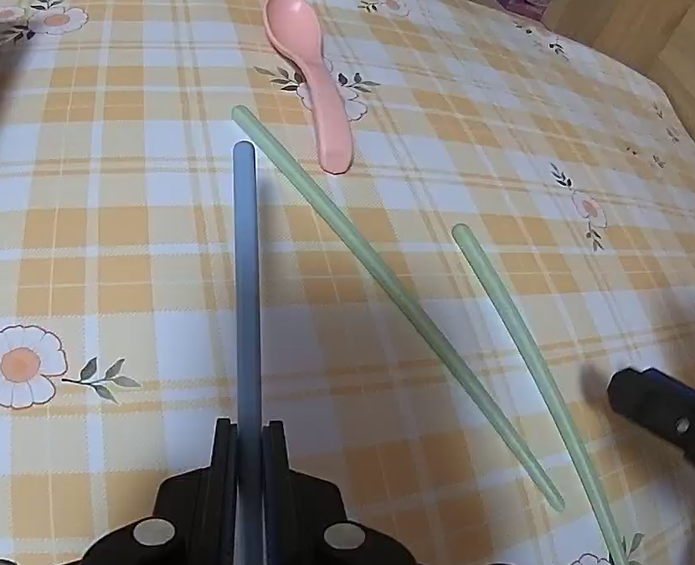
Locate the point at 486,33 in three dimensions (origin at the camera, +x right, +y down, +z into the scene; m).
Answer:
(0.137, -0.226, 0.425)

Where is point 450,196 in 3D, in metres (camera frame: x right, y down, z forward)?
(0.053, -0.043, 0.257)

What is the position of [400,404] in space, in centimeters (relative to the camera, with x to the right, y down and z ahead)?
(2.0, 4.3, 18.0)

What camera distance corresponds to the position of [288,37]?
0.916 ft

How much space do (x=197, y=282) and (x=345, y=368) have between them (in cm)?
6.1

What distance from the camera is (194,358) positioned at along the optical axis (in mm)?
162

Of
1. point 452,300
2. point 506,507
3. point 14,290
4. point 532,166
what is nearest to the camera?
point 14,290

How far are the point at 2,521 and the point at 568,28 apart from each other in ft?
2.331

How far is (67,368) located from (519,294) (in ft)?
0.635

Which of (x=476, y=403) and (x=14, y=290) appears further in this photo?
(x=476, y=403)

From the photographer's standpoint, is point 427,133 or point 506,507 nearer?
point 506,507

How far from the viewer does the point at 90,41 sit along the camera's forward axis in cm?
24.1

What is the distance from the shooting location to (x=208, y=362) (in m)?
0.163

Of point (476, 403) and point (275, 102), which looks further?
point (275, 102)

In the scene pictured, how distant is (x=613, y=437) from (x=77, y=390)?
22.2cm

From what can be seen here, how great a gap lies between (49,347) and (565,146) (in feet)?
1.142

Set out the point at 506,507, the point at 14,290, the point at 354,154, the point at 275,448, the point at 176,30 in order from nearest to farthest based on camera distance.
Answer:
1. the point at 275,448
2. the point at 14,290
3. the point at 506,507
4. the point at 354,154
5. the point at 176,30

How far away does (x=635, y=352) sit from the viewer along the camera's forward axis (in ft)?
0.811

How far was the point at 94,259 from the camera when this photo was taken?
169mm

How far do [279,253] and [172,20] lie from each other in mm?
187

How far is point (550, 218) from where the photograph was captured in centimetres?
28.2

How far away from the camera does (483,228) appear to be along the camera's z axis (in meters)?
0.252

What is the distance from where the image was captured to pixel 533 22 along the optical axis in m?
0.593
